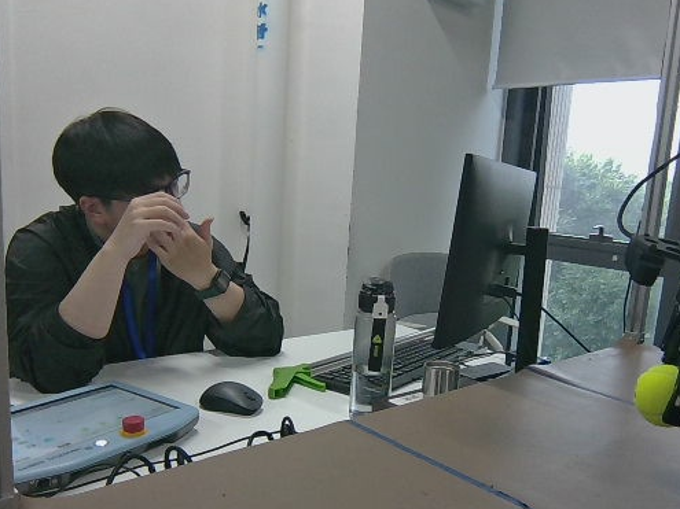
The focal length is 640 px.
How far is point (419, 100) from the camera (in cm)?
258.1
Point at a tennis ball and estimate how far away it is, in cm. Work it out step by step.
Location: (654, 388)
Edges: (651, 423), (659, 365)
Apparent span = sqrt((659 - 651)^2 + (423 - 365)^2) = 59 px
Real span ≈ 6.1 cm
Depth = focal length * real span / apparent span = 640 * 6.1 / 59 = 66.2 cm
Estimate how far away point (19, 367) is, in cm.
107.1
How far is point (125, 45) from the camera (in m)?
2.339
